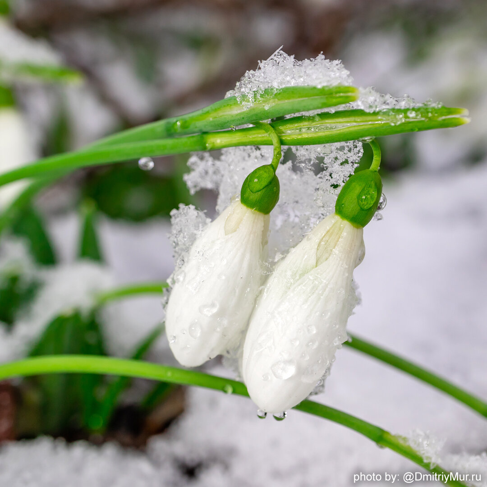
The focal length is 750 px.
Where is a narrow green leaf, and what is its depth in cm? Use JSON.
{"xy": [123, 382], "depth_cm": 11.9}
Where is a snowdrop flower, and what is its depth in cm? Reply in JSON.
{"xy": [309, 304], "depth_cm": 7.5}
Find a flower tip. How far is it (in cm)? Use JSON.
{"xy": [261, 190], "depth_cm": 7.8}
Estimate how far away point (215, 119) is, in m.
0.078
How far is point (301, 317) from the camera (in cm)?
7.5
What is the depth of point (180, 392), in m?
0.136
